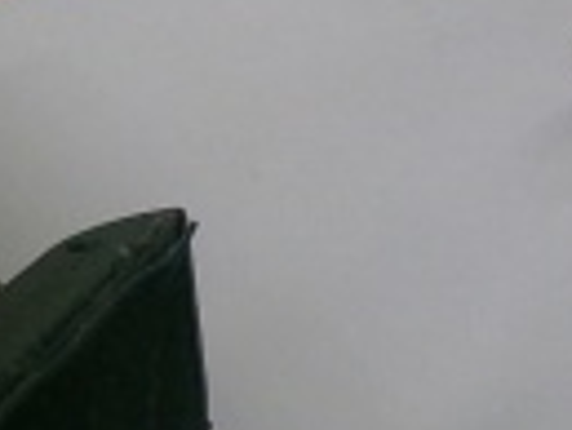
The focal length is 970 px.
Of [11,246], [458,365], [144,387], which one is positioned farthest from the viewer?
[11,246]

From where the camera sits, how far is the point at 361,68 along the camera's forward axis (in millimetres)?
366

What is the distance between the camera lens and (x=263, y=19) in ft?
1.304

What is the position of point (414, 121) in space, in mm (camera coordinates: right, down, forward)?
(46, -33, 340)

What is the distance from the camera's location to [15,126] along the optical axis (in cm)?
37.3

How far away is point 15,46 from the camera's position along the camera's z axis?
1.339 feet

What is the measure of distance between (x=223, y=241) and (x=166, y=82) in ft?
0.288

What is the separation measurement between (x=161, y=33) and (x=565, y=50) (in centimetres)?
16.0

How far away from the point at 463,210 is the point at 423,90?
63 mm

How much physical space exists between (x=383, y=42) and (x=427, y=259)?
0.113 m

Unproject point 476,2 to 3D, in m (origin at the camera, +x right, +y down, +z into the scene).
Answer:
(0.078, -0.087, 0.385)

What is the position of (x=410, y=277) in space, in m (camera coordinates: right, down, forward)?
(0.038, 0.019, 0.292)

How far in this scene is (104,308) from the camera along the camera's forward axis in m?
0.083

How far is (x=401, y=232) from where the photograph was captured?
1.003 feet

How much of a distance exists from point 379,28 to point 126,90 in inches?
3.85

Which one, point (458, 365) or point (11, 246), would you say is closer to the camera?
point (458, 365)

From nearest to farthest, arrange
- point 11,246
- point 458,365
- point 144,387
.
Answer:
point 144,387 → point 458,365 → point 11,246

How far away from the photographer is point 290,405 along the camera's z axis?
269 millimetres

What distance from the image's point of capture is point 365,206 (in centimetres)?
31.6

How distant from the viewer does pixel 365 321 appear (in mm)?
284
